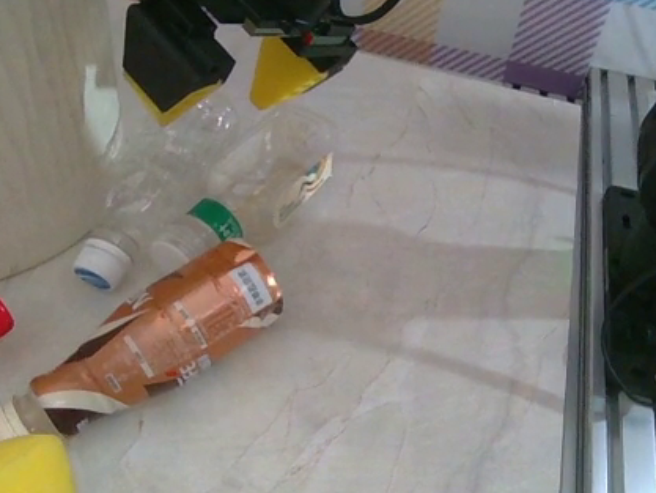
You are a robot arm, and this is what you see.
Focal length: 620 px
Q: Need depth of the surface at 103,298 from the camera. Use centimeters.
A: 41.4
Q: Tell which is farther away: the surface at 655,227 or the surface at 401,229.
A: surface at 401,229
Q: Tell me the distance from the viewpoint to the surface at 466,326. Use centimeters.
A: 41.1
